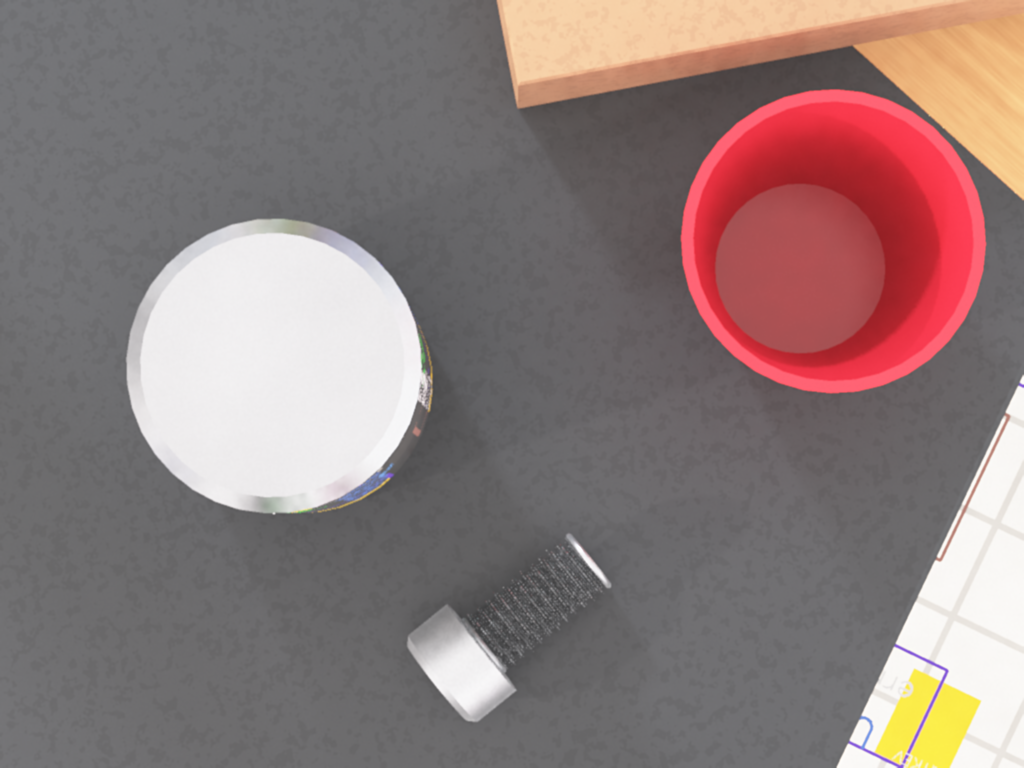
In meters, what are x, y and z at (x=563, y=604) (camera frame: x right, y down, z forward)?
(0.014, 0.062, 0.812)

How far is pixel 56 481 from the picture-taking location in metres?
0.834

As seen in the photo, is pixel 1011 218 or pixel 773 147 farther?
pixel 1011 218

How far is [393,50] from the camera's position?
2.753 feet

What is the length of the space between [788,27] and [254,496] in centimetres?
19.9

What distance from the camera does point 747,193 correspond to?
82.2 centimetres

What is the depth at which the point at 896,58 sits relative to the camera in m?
0.839

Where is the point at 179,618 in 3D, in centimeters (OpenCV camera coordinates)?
(-9.5, 6.7, 83.2)

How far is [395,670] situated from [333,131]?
0.512 feet

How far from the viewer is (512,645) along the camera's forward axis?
81.1 centimetres

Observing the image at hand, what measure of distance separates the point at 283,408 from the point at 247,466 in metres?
0.017

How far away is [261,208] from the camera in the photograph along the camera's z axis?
2.746 feet

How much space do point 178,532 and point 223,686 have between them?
0.151ft

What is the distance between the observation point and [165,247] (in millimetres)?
837

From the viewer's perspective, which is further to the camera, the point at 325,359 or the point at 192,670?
the point at 192,670

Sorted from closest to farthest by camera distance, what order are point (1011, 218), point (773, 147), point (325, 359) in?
point (325, 359), point (773, 147), point (1011, 218)

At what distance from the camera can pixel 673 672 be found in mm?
831
